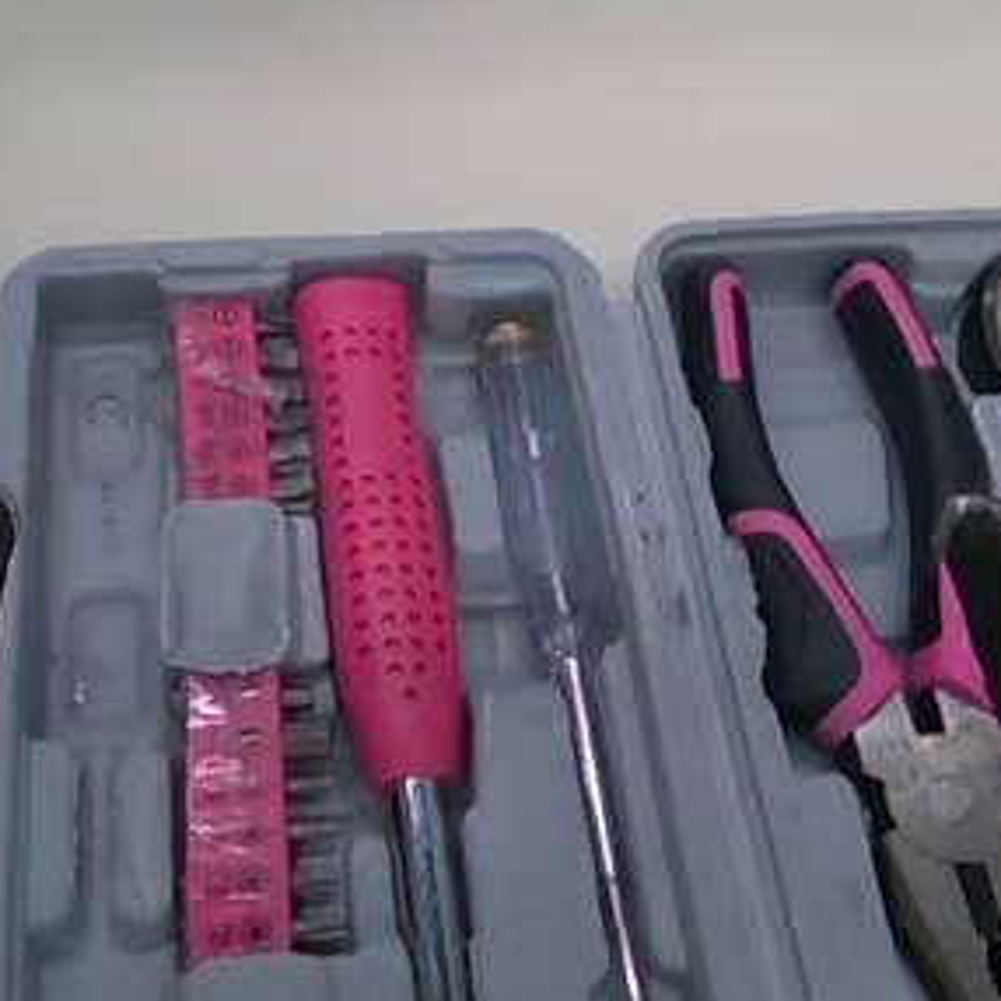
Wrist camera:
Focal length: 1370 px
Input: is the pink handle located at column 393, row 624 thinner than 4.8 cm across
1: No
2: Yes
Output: 2: Yes
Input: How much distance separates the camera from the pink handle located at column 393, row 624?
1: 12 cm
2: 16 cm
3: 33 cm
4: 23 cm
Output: 4: 23 cm
